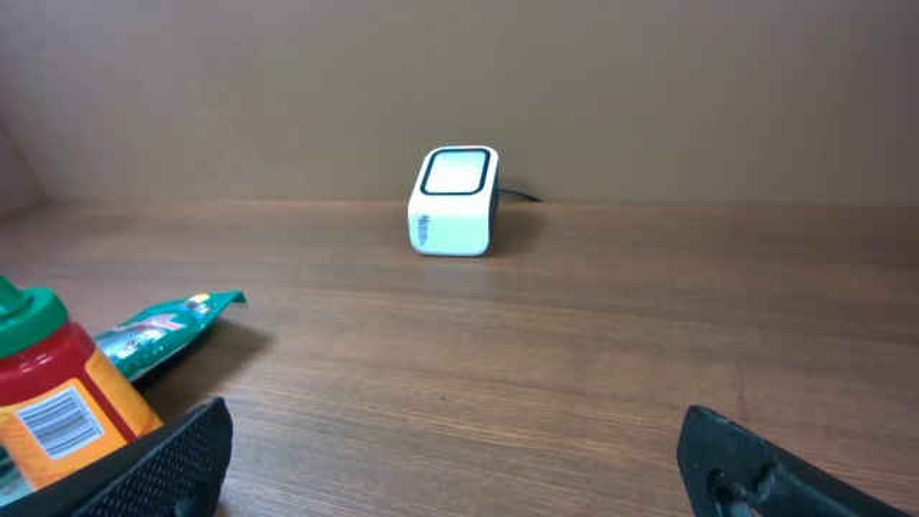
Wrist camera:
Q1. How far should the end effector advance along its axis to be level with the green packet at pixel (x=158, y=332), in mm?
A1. About 236 mm

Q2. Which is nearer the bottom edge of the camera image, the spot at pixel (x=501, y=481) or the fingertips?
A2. The spot at pixel (x=501, y=481)

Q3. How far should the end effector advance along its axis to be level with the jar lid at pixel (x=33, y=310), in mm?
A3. About 118 mm

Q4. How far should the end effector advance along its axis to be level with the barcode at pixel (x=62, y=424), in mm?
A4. About 101 mm

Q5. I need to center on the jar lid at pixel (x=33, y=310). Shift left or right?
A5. Left

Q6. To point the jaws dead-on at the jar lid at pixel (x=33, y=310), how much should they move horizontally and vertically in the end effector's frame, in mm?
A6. Left: 204 mm, down: 45 mm

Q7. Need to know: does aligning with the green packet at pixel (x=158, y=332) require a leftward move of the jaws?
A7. Yes

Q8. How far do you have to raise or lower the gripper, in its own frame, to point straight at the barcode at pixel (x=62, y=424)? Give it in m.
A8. Down: 0.100 m

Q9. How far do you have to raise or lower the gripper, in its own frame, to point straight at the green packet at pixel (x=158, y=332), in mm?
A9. Down: 136 mm

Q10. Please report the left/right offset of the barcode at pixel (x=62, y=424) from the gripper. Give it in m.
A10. Left: 0.196 m

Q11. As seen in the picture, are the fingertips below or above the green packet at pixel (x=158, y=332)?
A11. Below

